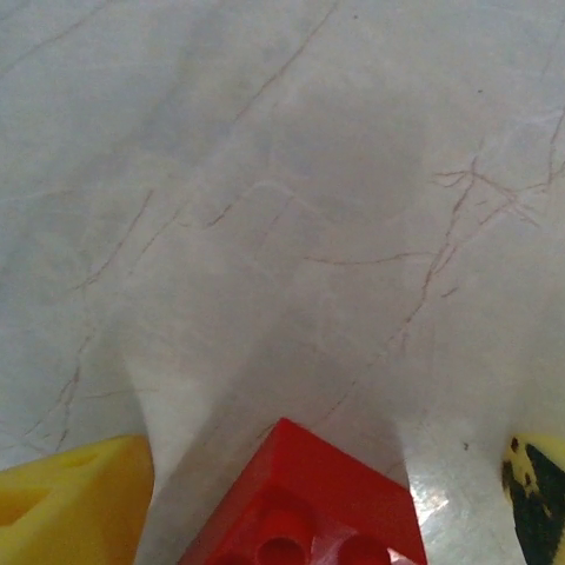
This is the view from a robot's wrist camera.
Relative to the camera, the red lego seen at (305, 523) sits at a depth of 7 cm.
